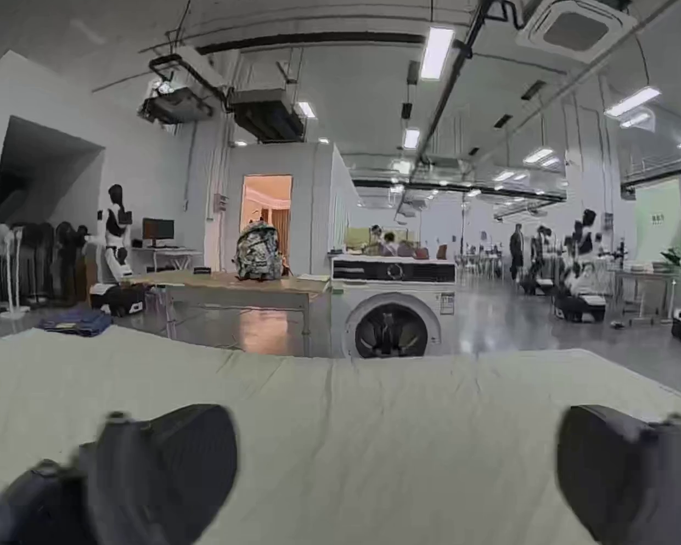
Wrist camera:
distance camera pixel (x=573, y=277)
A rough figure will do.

11 feet.

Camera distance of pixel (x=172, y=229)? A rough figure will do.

I'd say 18 feet.

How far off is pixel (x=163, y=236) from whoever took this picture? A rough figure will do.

17 feet.

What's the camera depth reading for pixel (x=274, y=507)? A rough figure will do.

I'd say 1 foot.

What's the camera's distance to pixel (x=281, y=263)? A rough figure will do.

Roughly 5 feet from the viewpoint.

